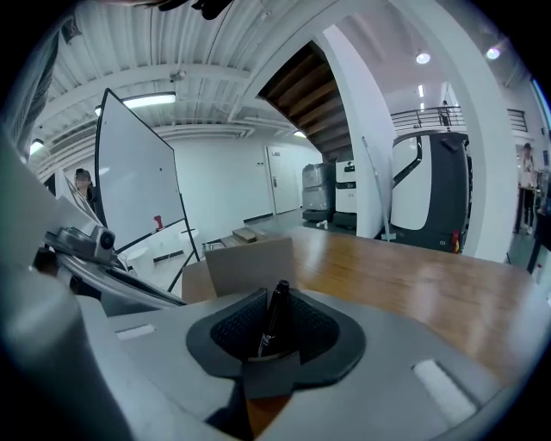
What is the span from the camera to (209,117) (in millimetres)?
2095

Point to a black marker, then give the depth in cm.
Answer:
[272,317], 9.5 cm

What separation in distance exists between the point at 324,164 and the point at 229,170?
2.036m

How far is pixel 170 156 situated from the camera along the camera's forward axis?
1.125m

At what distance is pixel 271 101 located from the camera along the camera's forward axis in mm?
1732

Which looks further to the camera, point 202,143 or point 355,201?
point 202,143

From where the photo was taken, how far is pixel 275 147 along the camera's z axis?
3.274m

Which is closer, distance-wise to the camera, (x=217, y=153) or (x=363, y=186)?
(x=363, y=186)

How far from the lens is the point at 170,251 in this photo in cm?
220.9

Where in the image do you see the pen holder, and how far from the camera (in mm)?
[250,263], 113 mm

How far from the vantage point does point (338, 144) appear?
2230 mm

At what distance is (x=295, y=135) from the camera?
3566 mm

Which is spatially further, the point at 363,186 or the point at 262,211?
the point at 262,211

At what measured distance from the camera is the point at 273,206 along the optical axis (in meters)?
3.477

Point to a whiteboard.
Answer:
(139, 194)

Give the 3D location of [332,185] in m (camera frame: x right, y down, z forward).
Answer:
(0.976, -0.626, 2.090)

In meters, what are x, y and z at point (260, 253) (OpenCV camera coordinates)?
(-0.014, 0.029, 0.115)

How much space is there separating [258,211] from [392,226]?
2.780 m

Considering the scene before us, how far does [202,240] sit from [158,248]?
3.096 ft

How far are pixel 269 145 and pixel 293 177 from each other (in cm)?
113.0
